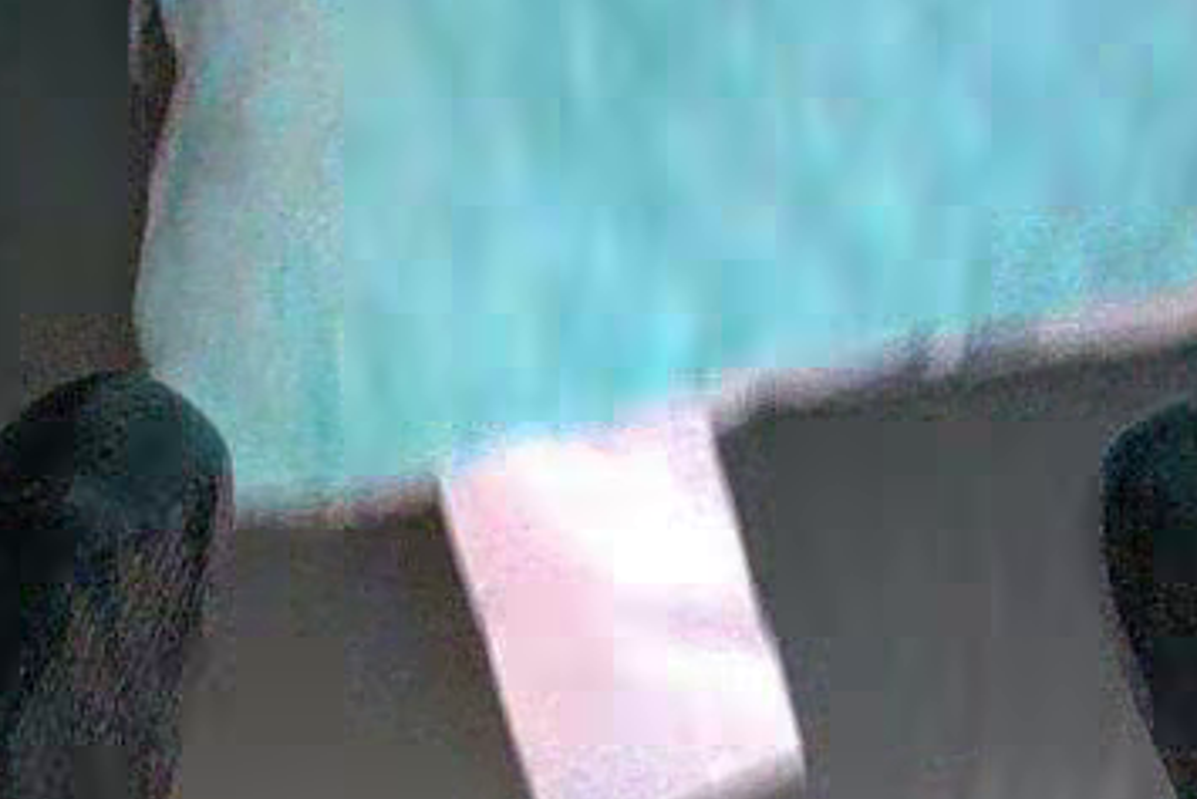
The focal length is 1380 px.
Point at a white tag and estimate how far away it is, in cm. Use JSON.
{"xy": [601, 554], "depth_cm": 20.8}
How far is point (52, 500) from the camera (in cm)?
8.0
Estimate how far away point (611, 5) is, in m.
0.18
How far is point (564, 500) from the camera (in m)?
0.20
